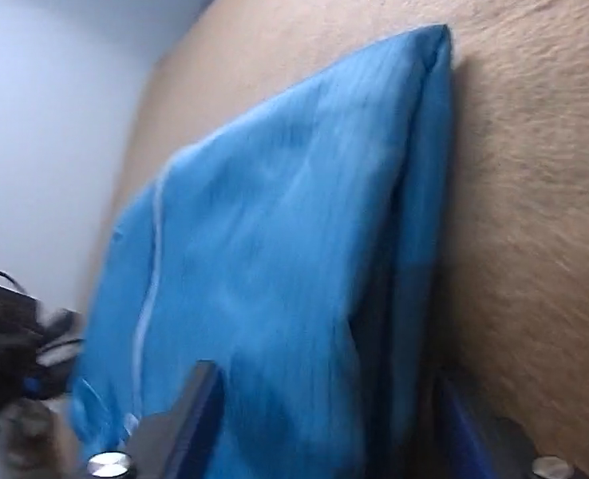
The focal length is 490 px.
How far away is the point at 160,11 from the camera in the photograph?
759mm

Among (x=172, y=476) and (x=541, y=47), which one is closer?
(x=172, y=476)

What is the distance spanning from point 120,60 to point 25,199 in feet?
0.88

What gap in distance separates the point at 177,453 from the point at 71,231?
0.67 m

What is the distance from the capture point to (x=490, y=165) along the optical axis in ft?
0.39

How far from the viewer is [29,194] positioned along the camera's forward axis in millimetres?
642

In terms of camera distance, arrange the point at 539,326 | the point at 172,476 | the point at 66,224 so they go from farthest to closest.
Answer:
the point at 66,224
the point at 539,326
the point at 172,476

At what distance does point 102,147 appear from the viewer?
703 millimetres

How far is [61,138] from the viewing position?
0.67 meters

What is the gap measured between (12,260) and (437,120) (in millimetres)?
670

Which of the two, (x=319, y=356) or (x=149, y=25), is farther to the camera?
(x=149, y=25)

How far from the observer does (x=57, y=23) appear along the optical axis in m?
0.67

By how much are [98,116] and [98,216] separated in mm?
156

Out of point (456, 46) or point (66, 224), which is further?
point (66, 224)

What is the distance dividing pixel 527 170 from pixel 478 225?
0.02m

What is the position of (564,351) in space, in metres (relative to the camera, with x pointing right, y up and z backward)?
(0.055, -0.023, -0.087)

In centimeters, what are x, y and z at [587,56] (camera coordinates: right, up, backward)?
(7.0, 4.5, -9.8)

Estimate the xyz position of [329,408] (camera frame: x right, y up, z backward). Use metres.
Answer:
(0.007, -0.037, -0.102)

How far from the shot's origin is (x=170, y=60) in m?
0.64

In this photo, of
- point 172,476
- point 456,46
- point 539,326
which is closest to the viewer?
point 172,476

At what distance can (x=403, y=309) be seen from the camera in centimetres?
11.4

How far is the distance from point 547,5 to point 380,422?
0.12 meters

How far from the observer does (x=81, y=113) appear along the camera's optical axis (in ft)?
2.26
